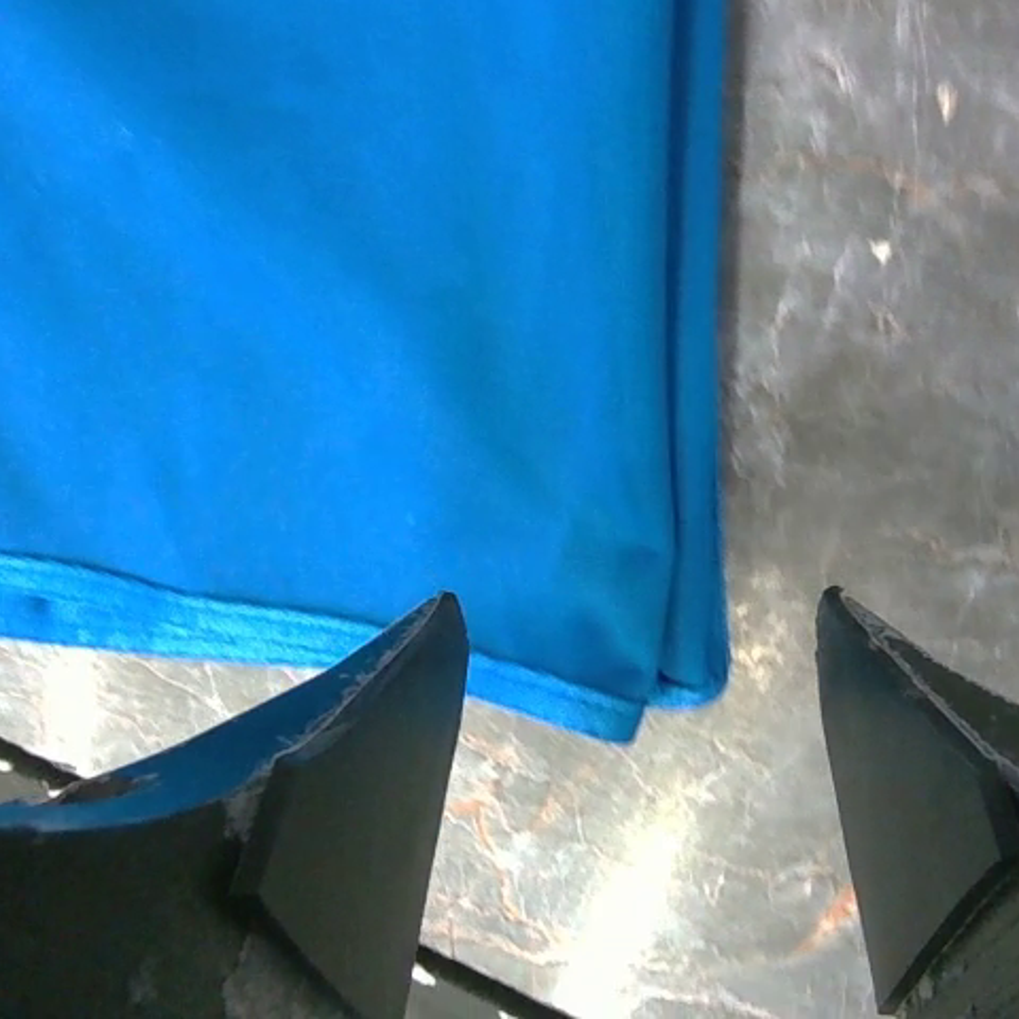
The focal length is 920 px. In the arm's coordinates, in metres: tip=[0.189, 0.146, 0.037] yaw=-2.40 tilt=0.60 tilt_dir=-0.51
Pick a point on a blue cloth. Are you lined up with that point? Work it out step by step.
Blue cloth: at (238, 274)
Where the gripper would land if lowered straight down: (668, 561)
Offset right in the image ~ -0.084 m
Offset up in the image ~ 0.051 m
Image right, in the arm's axes = (cos(yaw), sin(yaw)) = (cos(-2.40), sin(-2.40)) = (-0.737, -0.675)
Image up, in the arm's axes = (-sin(yaw), cos(yaw)) = (0.675, -0.737)
Move = offset right * image right + offset up * image up = -0.084 * (-0.737, -0.675) + 0.051 * (0.675, -0.737) = (0.096, 0.019) m
New position = tip + move = (0.189, 0.146) + (0.096, 0.019) = (0.285, 0.165) m
Distance to move = sqrt(0.096**2 + 0.019**2) = 0.098 m
Lined up (within 0.02 m)? 0.098 >= 0.02, so no
